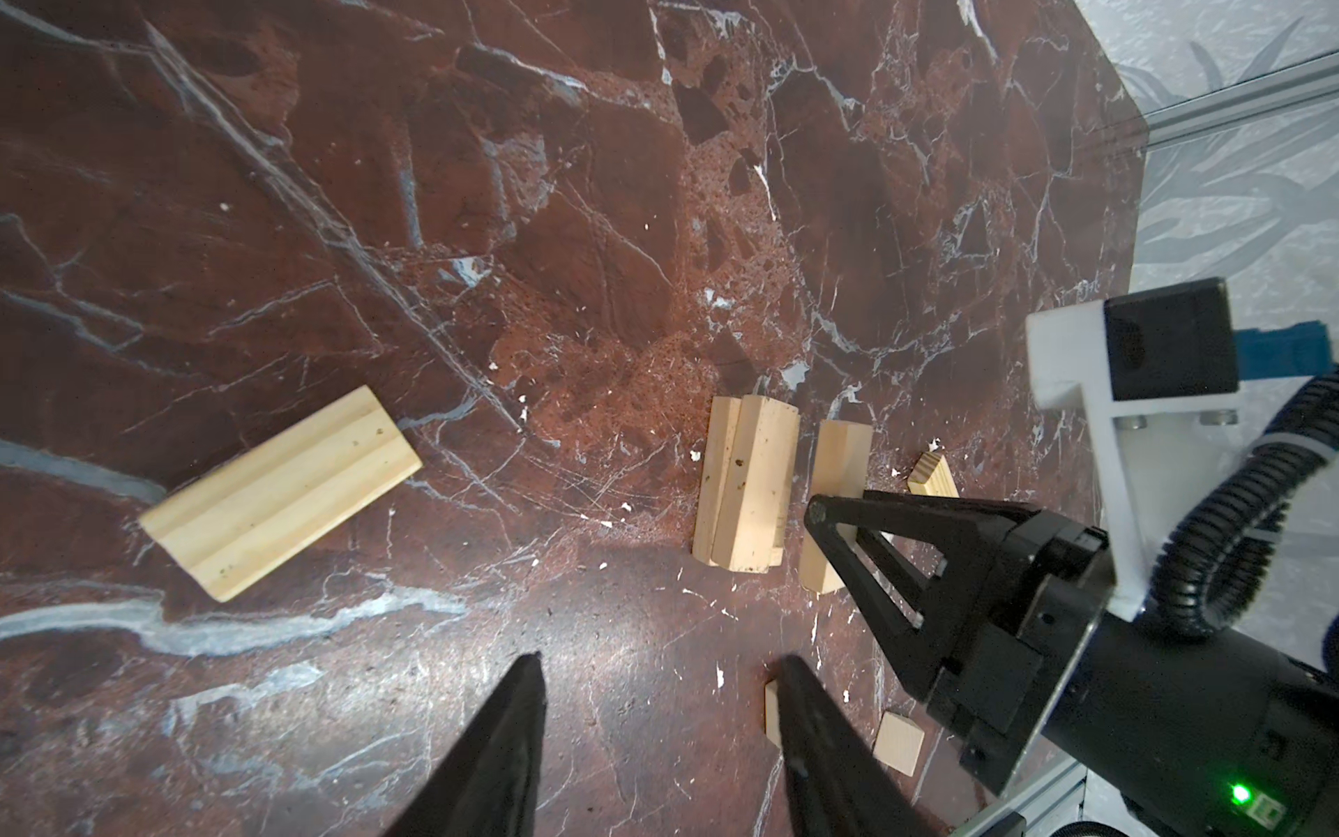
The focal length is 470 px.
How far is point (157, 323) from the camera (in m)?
0.129
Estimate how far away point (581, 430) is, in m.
0.198
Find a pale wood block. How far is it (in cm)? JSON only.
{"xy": [722, 423], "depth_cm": 22.6}
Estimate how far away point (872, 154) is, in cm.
28.9
